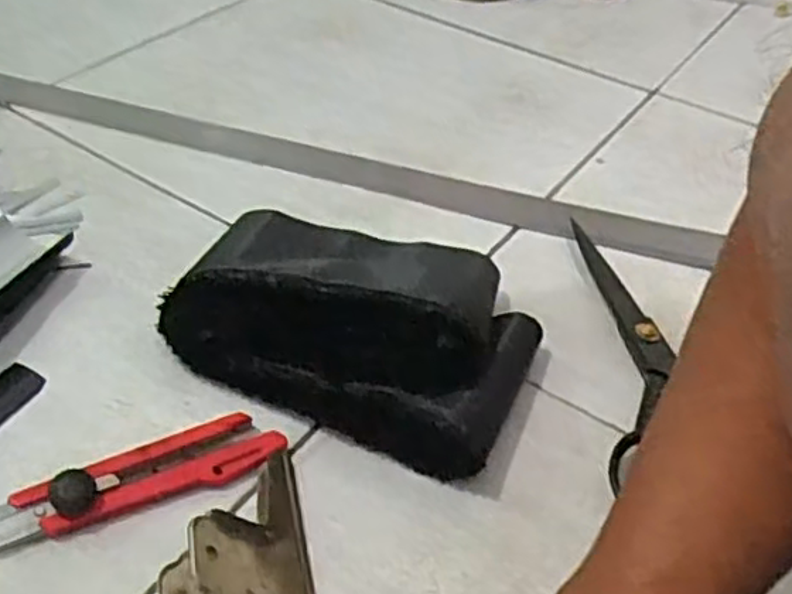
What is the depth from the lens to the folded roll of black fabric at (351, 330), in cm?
50.1
